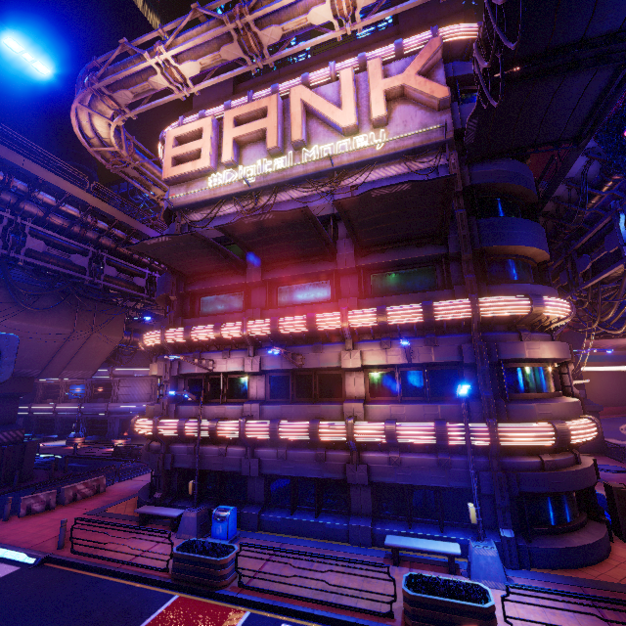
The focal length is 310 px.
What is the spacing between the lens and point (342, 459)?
13.3 meters

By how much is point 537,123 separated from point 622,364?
69.3m

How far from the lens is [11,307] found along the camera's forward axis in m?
18.9

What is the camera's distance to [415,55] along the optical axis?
1502cm

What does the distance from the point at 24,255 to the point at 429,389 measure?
80.3 ft

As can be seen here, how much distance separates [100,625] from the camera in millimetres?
8805

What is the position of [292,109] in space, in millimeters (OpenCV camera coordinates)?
(-1024, -10415, 15984)

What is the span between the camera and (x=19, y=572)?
11.5 metres

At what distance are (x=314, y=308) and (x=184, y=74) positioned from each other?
1557 centimetres

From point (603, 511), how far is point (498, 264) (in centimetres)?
1093

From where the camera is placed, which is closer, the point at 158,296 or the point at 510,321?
the point at 510,321

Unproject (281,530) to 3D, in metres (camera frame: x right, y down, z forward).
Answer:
(-1.38, 9.44, 13.57)

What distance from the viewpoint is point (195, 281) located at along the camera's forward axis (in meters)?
18.0

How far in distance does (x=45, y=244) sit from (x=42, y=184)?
3.80 meters

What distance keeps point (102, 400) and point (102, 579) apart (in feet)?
122

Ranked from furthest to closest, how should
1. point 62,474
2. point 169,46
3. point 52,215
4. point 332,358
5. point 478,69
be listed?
point 62,474, point 52,215, point 169,46, point 332,358, point 478,69

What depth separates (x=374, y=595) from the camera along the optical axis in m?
9.48

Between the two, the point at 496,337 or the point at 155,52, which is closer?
the point at 496,337

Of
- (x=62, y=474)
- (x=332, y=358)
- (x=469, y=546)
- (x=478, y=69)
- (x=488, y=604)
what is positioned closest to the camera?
(x=488, y=604)

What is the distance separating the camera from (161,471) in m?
15.8

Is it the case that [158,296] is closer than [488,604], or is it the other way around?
[488,604]

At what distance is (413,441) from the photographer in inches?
472

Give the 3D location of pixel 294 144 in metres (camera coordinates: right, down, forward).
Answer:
(-0.91, -8.46, 15.70)
